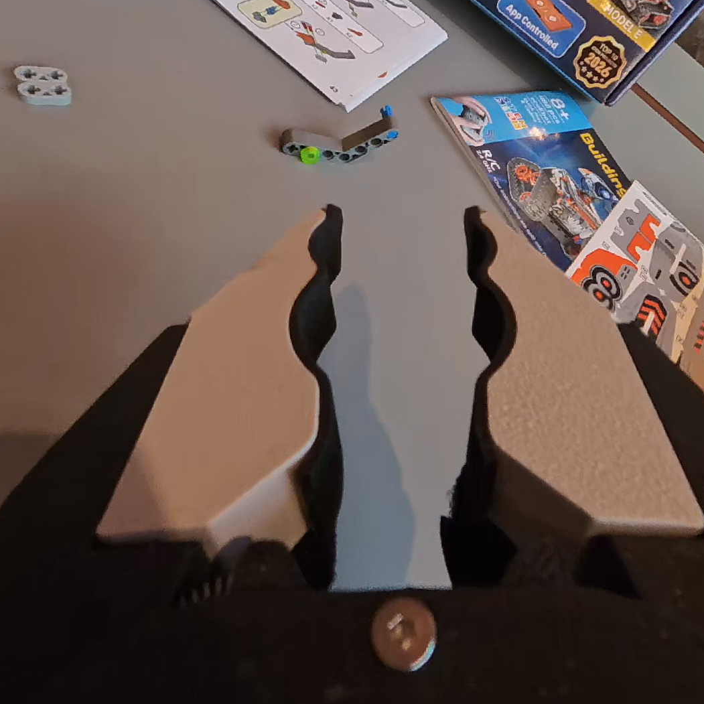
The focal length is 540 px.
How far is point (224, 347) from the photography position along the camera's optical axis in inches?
3.67

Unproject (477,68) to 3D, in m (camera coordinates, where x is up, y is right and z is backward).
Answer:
(0.181, 0.080, -0.311)

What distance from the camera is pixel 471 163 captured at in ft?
0.883

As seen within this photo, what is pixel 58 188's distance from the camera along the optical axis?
0.182 meters

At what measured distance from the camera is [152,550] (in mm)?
69

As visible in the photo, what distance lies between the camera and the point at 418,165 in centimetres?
25.3

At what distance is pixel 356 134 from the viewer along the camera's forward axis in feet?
0.739

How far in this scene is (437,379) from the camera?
0.684 ft

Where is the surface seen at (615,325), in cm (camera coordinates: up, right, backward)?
(0.5, 4.6, -8.9)

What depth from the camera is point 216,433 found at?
80 millimetres

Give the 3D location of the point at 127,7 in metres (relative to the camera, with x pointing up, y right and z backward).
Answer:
(0.150, -0.097, -0.223)

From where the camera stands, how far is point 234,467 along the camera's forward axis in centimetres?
7.6
